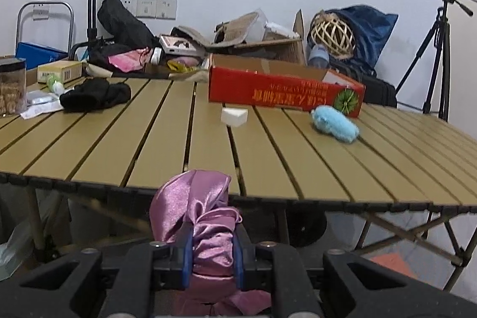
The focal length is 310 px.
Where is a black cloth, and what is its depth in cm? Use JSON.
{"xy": [95, 94], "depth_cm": 49.0}
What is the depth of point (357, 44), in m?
1.131
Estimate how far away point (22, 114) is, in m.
0.475
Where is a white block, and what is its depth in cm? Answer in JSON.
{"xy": [233, 116], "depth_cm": 49.8}
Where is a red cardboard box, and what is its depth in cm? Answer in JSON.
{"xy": [242, 80], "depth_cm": 60.5}
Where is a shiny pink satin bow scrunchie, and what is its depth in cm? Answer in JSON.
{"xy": [195, 196], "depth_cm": 16.9}
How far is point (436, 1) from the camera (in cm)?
121.8
